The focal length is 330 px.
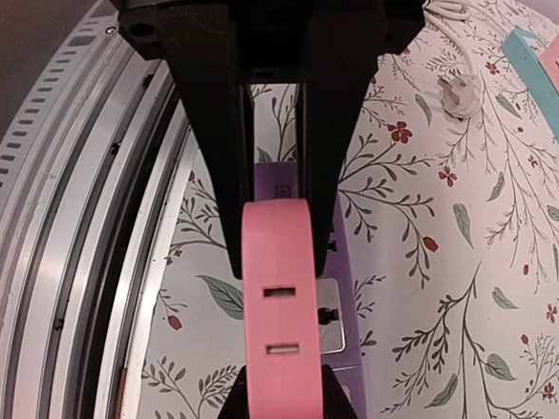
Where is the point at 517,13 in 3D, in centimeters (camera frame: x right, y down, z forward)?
(34.9, -28.9, 32.9)

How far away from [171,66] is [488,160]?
0.774 ft

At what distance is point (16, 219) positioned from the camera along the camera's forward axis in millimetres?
172

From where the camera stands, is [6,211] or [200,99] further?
[6,211]

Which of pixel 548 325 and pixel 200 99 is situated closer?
pixel 200 99

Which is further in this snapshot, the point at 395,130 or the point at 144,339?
the point at 395,130

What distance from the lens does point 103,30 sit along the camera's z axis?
241 mm

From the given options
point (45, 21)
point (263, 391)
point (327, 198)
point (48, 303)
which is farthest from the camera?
point (45, 21)

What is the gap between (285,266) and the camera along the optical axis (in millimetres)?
74

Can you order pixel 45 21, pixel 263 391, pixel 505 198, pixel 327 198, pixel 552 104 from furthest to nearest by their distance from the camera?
pixel 45 21
pixel 552 104
pixel 505 198
pixel 327 198
pixel 263 391

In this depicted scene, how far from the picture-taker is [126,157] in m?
0.20

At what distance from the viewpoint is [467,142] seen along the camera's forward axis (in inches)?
8.64

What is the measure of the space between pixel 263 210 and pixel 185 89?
0.04 metres

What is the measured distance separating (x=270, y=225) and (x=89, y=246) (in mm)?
147

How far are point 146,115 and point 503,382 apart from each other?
0.983 feet

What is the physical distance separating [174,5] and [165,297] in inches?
5.60

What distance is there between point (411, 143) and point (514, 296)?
0.13 m

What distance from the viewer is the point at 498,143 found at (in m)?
0.22

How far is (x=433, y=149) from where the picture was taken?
21.3cm

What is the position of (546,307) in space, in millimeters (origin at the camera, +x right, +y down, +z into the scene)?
(193, 71, 174)

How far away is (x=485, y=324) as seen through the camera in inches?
6.63

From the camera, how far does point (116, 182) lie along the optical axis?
0.19 m

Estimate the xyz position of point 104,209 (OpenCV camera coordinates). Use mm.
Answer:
(-107, 0, 181)
